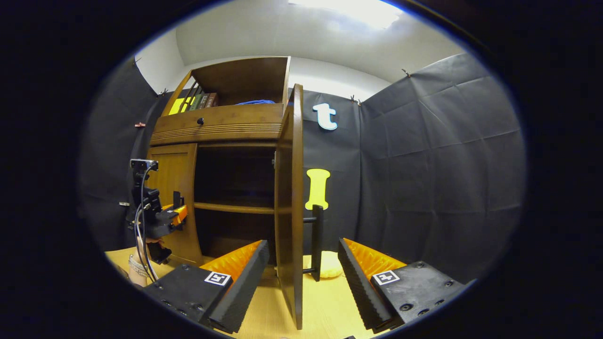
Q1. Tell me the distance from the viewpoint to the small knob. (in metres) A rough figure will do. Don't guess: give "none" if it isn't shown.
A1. approx. 0.43 m

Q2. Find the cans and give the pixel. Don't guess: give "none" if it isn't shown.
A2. none

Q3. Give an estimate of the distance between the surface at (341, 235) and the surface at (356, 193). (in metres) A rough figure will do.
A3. approx. 0.40 m

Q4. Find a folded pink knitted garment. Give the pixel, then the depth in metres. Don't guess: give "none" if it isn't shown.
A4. none

